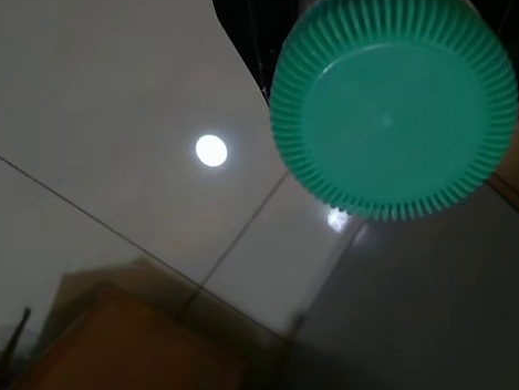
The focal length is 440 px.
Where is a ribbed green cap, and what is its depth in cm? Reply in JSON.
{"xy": [395, 99], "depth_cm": 5.9}
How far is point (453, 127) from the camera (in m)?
0.061
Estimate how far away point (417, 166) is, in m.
0.064
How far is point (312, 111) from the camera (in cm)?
6.3
